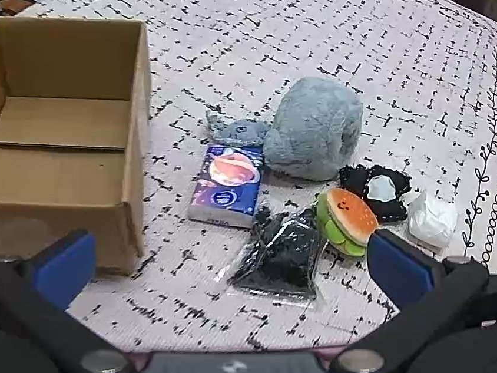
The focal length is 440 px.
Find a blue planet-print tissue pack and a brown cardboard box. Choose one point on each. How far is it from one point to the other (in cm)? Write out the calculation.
Blue planet-print tissue pack: pixel (229, 178), depth: about 35.8 cm
Brown cardboard box: pixel (29, 152), depth: about 37.1 cm
Difference in the image plane: about 18.4 cm
Depth difference = 37.1 - 35.8 = 1.3 cm
Total distance = sqrt(difference in the image plane^2 + depth difference^2) = sqrt(18.4^2 + 1.3^2) = 18.4 cm
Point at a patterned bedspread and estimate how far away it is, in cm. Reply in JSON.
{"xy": [248, 8], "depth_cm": 58.0}
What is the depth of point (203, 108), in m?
0.45
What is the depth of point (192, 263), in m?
0.33
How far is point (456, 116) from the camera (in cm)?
46.8
